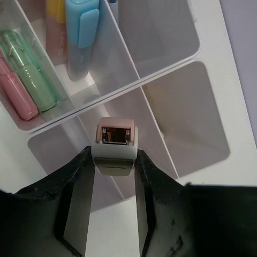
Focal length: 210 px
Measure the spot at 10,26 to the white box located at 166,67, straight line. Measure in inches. 5.7
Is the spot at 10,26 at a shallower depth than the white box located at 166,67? no
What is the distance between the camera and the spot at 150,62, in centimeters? 20.4
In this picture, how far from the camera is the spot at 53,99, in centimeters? 22.8
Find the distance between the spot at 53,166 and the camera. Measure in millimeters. 243
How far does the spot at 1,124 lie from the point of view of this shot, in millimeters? 222
